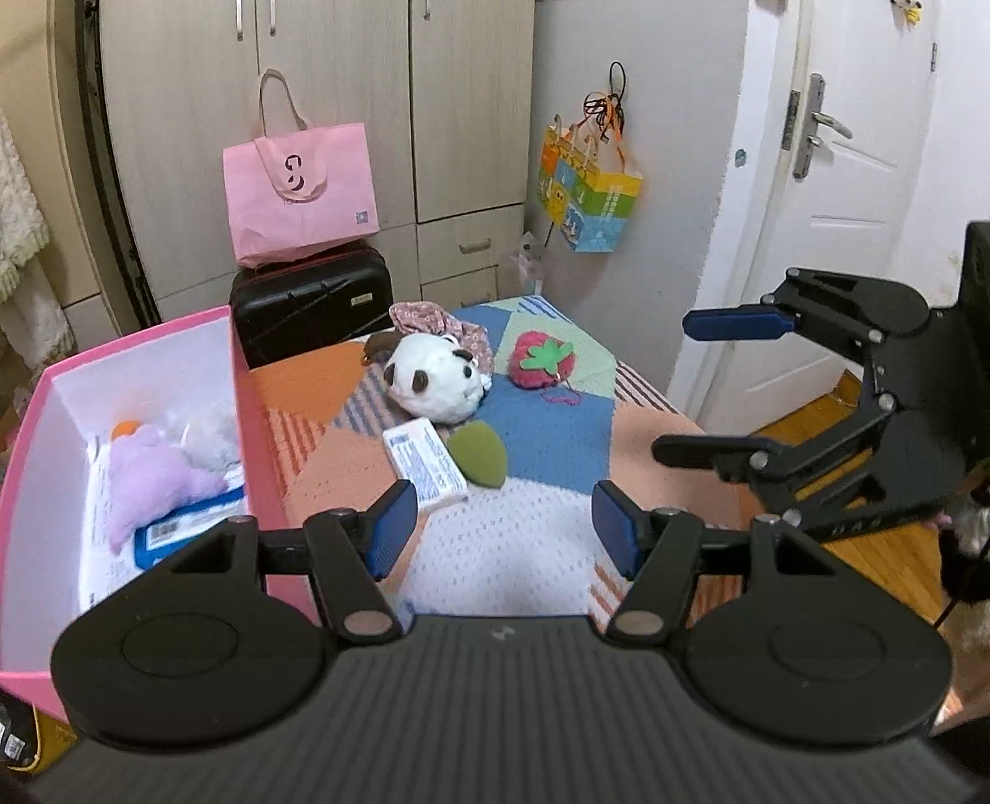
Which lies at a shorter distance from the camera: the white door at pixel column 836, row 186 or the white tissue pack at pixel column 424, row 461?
white tissue pack

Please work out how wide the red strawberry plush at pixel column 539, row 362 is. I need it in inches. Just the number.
2.4

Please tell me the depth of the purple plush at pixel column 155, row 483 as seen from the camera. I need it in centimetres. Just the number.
26.2

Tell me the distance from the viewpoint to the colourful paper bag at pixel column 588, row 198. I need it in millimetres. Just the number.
881

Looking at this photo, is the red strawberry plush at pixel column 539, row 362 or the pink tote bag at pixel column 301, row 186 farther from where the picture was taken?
pink tote bag

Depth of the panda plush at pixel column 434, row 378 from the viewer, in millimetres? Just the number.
354

